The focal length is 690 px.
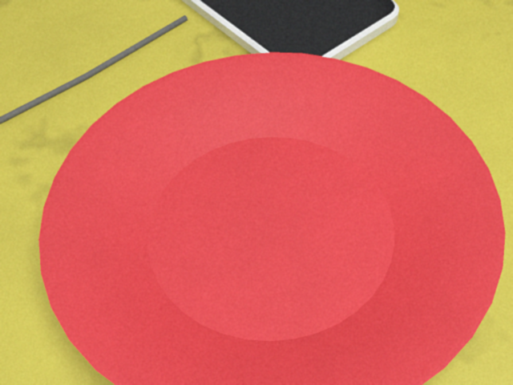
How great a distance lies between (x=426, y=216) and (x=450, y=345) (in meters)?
0.058

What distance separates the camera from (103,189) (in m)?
0.267

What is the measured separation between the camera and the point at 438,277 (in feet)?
0.777

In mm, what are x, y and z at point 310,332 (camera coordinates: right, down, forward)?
(19, 48, 235)

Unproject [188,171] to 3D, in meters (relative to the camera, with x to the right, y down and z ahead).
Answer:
(-0.028, -0.009, 0.283)

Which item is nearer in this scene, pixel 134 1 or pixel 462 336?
pixel 462 336

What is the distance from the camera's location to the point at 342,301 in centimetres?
24.2

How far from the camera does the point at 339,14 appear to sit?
0.335 m

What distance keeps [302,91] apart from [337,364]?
0.124m

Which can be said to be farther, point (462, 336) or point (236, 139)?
point (236, 139)

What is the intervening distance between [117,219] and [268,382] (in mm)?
89

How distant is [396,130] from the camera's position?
279mm

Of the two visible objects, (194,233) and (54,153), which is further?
(54,153)

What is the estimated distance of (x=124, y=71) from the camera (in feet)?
1.077

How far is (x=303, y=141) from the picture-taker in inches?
11.41

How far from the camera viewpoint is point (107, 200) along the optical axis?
0.265 m

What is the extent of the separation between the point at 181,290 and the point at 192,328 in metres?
0.017
